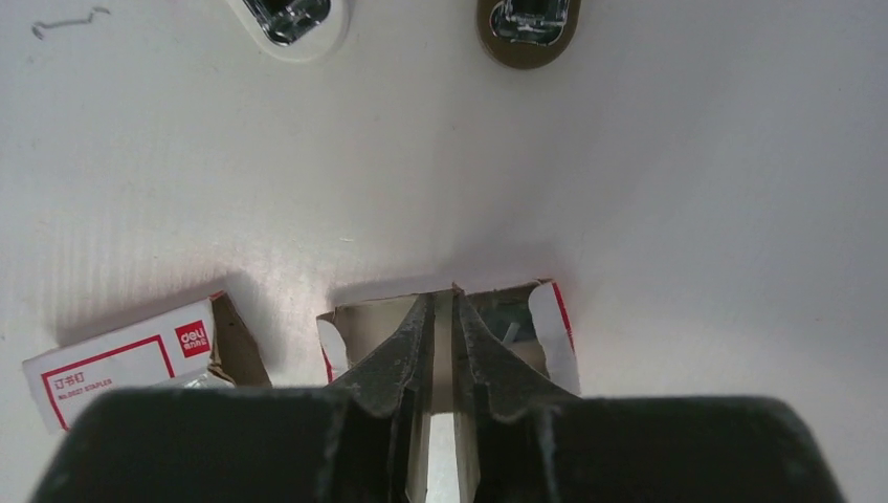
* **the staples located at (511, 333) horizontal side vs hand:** right
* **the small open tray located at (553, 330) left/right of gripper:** right
